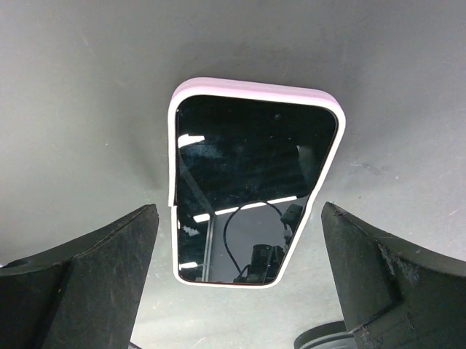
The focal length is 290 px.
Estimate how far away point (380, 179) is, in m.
0.157
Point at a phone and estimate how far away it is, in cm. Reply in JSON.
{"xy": [250, 188], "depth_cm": 14.7}
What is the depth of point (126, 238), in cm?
11.1
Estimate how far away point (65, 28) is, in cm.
10.4
